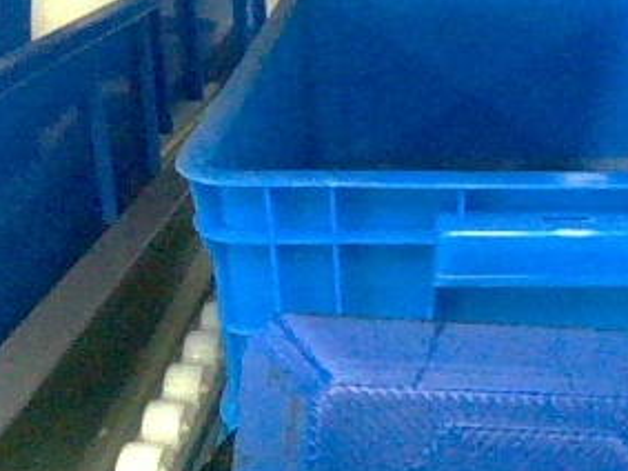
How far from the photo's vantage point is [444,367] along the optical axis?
0.215ft

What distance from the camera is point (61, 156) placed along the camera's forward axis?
622 mm

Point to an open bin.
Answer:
(564, 192)

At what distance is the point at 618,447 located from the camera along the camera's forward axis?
6.1 centimetres

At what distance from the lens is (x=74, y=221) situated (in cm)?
64.7

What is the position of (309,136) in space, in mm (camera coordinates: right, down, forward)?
(-3, -81, 739)

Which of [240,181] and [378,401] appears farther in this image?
[240,181]

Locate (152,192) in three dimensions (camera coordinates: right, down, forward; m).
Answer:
(-0.128, -0.035, 0.734)

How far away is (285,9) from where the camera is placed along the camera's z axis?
0.67 m

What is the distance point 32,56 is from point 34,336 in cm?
16.9

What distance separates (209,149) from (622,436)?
13.69 inches

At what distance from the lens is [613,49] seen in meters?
0.73

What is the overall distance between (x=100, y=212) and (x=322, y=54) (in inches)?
8.74

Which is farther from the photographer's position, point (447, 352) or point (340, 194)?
point (340, 194)

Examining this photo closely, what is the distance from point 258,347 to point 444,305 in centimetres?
31.7

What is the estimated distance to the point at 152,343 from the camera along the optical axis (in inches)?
23.62

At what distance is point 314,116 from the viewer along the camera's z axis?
2.524ft

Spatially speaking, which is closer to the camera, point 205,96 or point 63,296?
point 63,296
